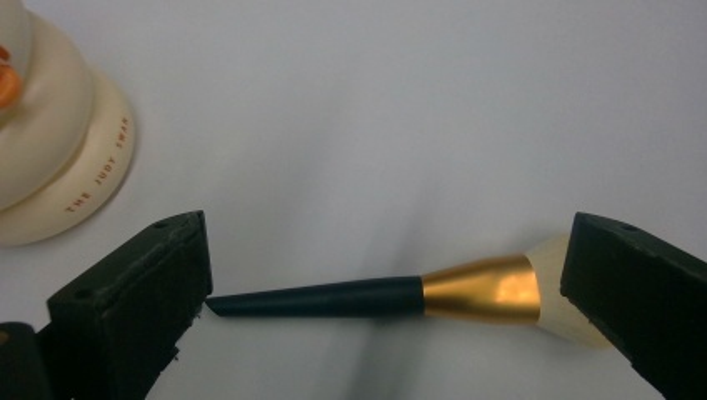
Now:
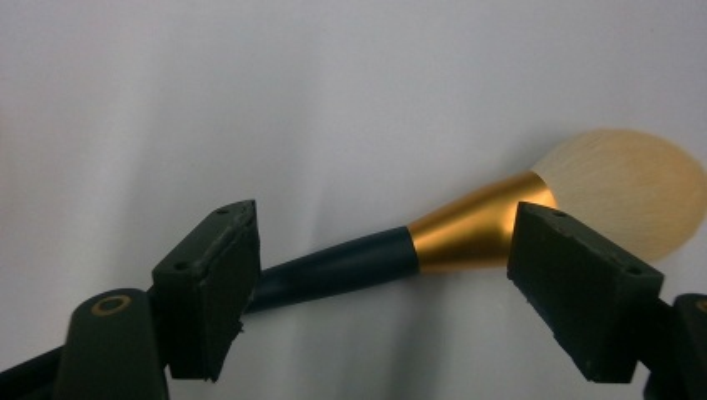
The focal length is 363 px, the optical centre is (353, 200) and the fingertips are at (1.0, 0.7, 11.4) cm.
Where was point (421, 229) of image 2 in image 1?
[431, 280]
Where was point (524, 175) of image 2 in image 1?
[517, 256]
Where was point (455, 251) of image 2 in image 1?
[455, 303]
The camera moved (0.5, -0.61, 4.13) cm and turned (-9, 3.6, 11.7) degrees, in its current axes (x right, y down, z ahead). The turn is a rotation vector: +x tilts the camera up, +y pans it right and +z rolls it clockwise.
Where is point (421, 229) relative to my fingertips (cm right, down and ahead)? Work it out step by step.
Match in image 1: (431, 280)
Lens distortion: small
Without the rotation = (431, 280) rotated by (9, -3.6, -11.7) degrees = (415, 207)
Disparity in y = 207 − 229 = -22 px
Pixels from centre = 207 − 200 = 7 px
Depth = (focal length × move down − pixels from centre × move ahead) / disparity = (363 × (-0.61) − 7 × 4.13) / (-22) = (-221.43 − 28.91) / (-22) = -250.34 / (-22) = 11.4 cm
Right of the camera = (x − centre x) × depth / focal length = (421 − 353) × 11.4 / 363 = 2.1 cm
Down from the camera = (y − centre y) × depth / focal length = (229 − 200) × 11.4 / 363 = 0.9 cm
From the fingertips = (right, down, depth) − fingertips = (2.1, 0.9, 11.4) − (1.0, 0.7, 11.4) = (1.1, 0.2, 0.0) cm
Between the fingers? yes
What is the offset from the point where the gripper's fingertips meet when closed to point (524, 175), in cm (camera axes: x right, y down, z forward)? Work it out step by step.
Match in image 1: (517, 256)
Lens distortion: small
Without the rotation = (517, 256) rotated by (9, -3.6, -11.7) degrees = (492, 167)
Disparity in x = 492 − 524 = -32 px
Pixels from centre = 492 − 353 = 139 px
Depth = (focal length × move right − pixels from centre × move ahead) / disparity = (363 × 0.5 − 139 × 4.13) / (-32) = (181.5 − 574.07) / (-32) = -392.57 / (-32) = 12.3 cm
Right of the camera = (x − centre x) × depth / focal length = (524 − 353) × 12.3 / 363 = 5.8 cm
Down from the camera = (y − centre y) × depth / focal length = (175 − 200) × 12.3 / 363 = -0.8 cm
From the fingertips = (right, down, depth) − fingertips = (5.8, -0.8, 12.3) − (1.0, 0.7, 11.4) = (4.8, -1.5, 0.9) cm
Between the fingers? maybe
